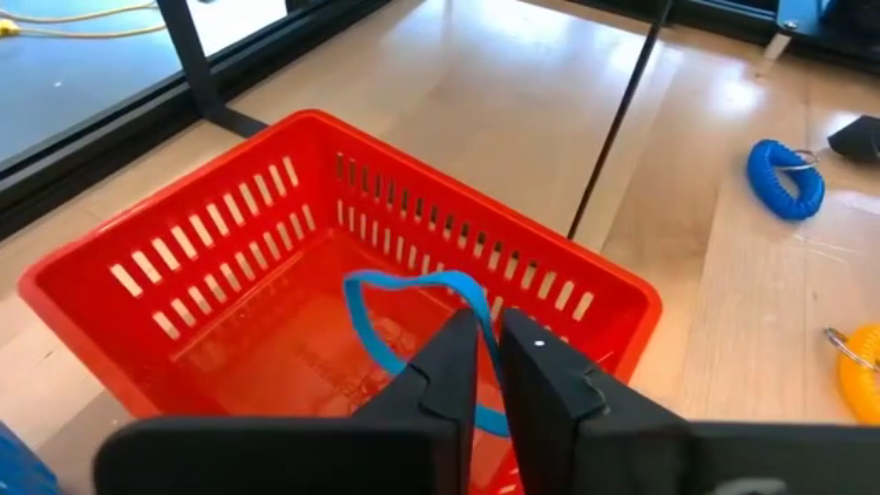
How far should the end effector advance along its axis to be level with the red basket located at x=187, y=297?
About 0.052 metres.
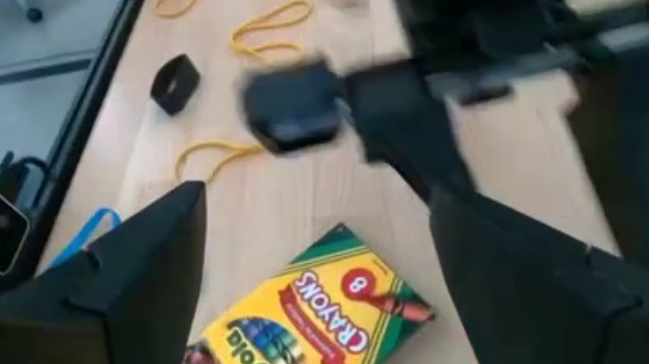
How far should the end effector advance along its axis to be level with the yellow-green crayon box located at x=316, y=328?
About 0.115 metres.
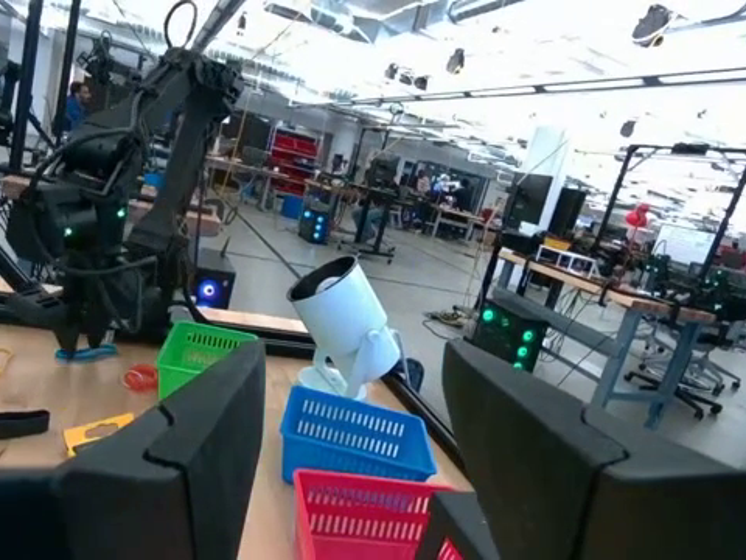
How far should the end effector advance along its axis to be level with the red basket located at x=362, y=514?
About 0.239 metres.
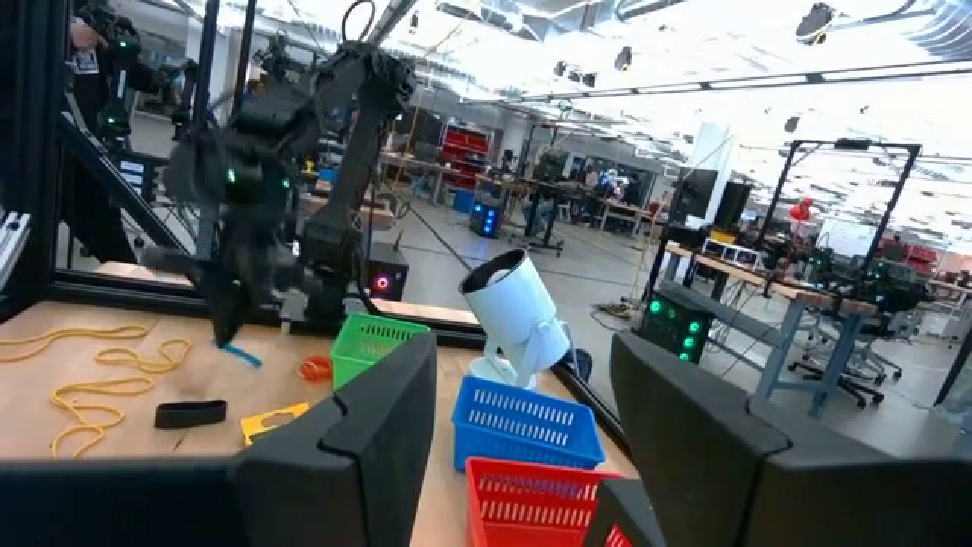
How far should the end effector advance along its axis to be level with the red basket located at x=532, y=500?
About 0.240 metres.
